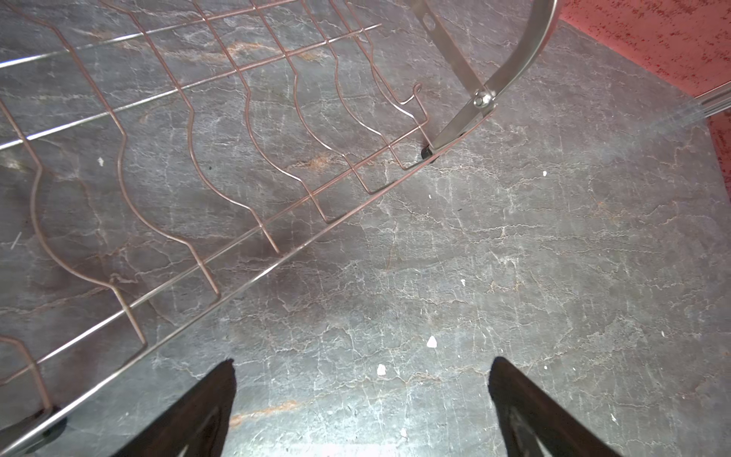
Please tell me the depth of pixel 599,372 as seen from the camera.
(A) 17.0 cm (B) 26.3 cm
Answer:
(B)
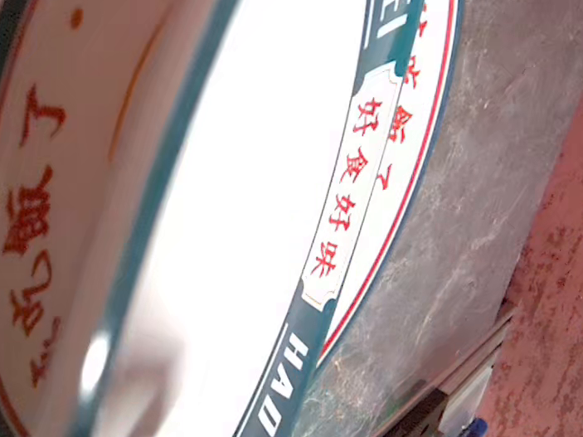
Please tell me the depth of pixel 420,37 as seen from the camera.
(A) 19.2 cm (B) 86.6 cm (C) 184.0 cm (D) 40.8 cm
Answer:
(A)
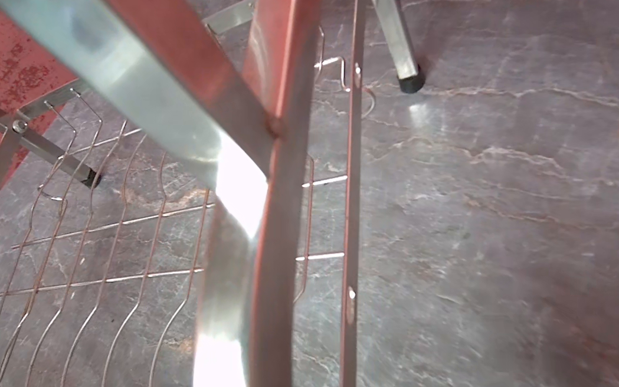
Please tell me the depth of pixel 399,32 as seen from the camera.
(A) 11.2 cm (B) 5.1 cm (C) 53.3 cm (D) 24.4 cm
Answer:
(D)
